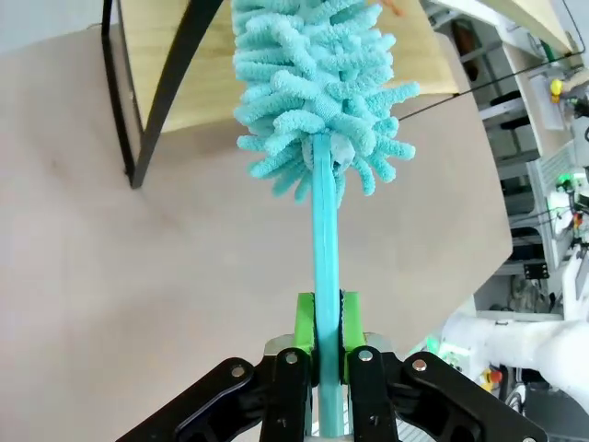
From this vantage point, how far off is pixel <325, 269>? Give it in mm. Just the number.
125
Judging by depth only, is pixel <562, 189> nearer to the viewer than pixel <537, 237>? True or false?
True.
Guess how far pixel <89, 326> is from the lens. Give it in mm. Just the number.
300
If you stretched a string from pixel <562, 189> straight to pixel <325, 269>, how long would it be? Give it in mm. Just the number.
2069
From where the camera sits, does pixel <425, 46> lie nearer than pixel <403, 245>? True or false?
True.
